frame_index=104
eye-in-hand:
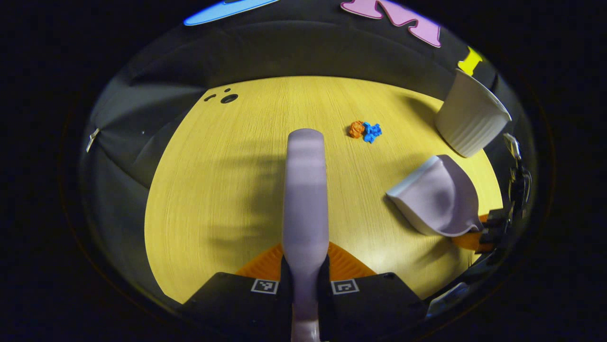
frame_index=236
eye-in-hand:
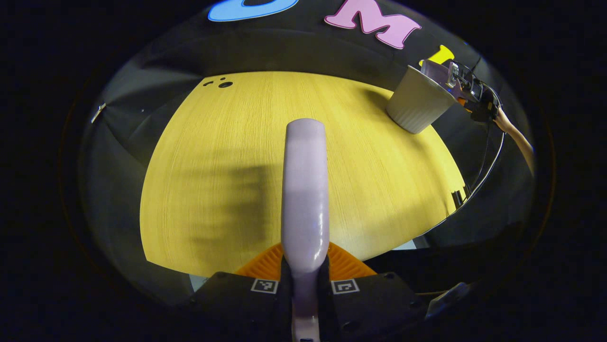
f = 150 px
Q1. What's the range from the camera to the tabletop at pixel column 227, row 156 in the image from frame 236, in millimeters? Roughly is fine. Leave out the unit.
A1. 268

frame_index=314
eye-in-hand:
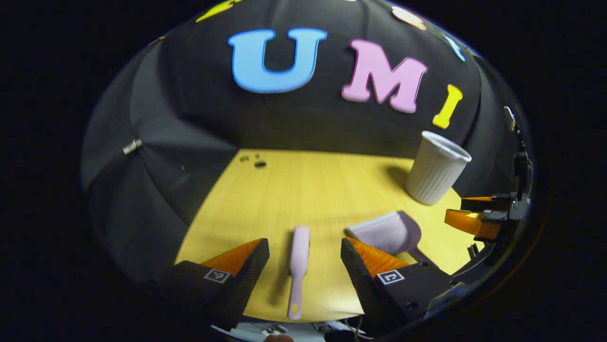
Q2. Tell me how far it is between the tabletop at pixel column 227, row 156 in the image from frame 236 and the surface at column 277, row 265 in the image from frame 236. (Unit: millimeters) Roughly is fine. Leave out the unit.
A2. 246

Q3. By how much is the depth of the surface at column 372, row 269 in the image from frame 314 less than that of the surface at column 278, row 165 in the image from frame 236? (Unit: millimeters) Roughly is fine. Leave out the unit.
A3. 190

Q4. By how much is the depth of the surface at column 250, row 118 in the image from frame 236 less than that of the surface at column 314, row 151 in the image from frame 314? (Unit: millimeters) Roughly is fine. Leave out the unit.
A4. 368

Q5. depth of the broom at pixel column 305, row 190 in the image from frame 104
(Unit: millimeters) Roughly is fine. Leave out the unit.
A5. 114

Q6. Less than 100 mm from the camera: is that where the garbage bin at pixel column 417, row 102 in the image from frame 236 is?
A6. No

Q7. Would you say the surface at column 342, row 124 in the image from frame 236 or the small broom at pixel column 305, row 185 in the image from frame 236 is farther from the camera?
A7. surface at column 342, row 124 in the image from frame 236

